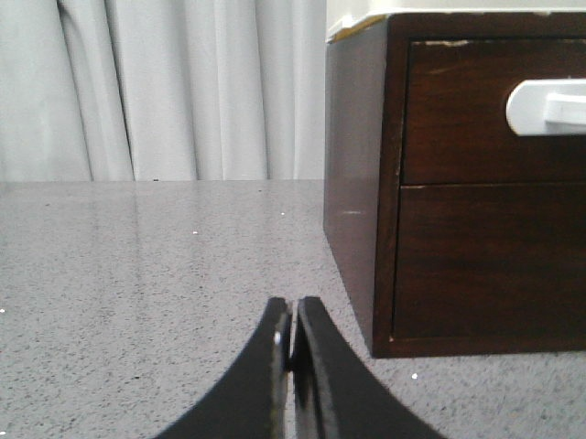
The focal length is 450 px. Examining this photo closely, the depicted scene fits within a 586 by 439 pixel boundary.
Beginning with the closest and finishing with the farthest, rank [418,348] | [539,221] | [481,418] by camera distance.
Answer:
[481,418]
[539,221]
[418,348]

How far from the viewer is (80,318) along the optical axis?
34.9 centimetres

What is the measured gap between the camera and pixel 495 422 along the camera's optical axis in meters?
0.244

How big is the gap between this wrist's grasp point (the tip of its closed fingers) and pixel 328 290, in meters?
0.279

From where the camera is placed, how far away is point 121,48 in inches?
27.82

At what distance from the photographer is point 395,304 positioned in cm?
28.7

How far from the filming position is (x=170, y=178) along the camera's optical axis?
77.5cm

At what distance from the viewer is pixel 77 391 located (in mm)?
270

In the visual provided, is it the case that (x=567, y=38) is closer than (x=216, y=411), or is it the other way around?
(x=216, y=411)

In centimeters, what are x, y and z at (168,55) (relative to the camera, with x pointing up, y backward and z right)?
(22.8, -70.9, -19.6)

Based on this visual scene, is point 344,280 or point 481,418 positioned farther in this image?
point 344,280

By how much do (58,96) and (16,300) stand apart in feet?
1.486

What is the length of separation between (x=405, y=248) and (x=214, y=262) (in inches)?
8.98

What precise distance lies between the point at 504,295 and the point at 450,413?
8.3 cm

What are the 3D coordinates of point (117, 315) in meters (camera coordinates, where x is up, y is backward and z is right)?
(-0.089, -0.353, -0.137)

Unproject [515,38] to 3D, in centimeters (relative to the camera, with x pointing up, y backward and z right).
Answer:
(8.9, -25.0, 12.1)

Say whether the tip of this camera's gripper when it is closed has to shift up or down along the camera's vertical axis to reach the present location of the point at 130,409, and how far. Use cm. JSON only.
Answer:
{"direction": "down", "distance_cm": 8.4}

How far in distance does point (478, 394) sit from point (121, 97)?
678 mm

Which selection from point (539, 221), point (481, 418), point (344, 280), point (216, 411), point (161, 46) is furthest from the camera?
point (161, 46)

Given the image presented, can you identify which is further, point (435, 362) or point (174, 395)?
point (435, 362)

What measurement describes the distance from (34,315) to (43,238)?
190mm

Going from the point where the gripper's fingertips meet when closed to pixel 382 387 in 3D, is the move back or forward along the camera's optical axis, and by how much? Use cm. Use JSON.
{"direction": "back", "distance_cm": 4.1}

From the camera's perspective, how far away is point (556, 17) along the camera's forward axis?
24.7cm

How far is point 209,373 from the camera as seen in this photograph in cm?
28.5

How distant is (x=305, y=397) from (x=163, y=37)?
2.319ft

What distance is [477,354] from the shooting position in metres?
0.299

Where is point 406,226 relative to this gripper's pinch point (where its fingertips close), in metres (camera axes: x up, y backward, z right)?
(0.018, -0.156, 0.068)
